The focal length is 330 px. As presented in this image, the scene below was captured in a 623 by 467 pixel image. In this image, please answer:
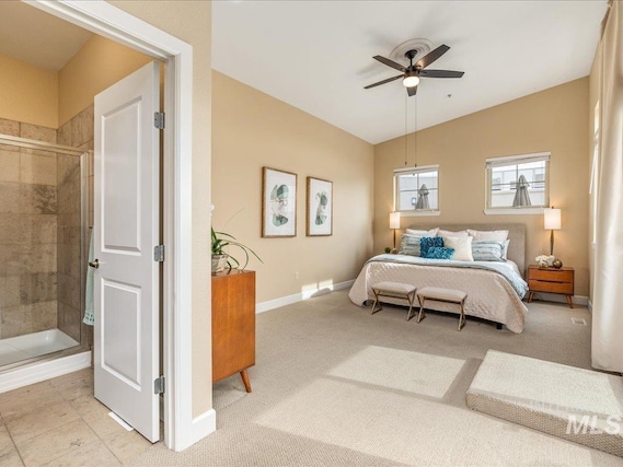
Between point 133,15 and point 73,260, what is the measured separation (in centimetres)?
246

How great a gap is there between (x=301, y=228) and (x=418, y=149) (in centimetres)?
300

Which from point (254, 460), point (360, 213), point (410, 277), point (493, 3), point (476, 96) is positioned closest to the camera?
point (254, 460)

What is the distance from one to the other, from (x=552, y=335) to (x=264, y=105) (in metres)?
4.38

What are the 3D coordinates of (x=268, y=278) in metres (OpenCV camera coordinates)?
(-0.59, 0.62, 4.52)

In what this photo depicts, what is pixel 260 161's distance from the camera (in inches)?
174

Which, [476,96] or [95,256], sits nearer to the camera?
[95,256]

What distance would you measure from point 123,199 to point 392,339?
2.75 meters

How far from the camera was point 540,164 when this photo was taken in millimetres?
5242

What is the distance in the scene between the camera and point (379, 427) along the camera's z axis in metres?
1.89

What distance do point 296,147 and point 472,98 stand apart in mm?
2913

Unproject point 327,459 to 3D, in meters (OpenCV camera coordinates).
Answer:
(0.08, 1.13, 1.63)

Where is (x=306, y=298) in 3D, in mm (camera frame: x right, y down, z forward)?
(-85, 1019, 5157)

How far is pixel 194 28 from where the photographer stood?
1740 millimetres

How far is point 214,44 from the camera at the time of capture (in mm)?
3316

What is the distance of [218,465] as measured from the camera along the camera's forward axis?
5.21 feet

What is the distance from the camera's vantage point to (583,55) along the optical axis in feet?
13.6

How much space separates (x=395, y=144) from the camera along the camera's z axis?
6.68 meters

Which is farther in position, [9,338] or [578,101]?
[578,101]

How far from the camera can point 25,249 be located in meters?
3.23

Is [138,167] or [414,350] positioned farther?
[414,350]

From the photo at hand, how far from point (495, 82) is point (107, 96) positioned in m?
4.91

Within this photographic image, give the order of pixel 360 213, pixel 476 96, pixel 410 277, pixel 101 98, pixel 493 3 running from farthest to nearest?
1. pixel 360 213
2. pixel 476 96
3. pixel 410 277
4. pixel 493 3
5. pixel 101 98
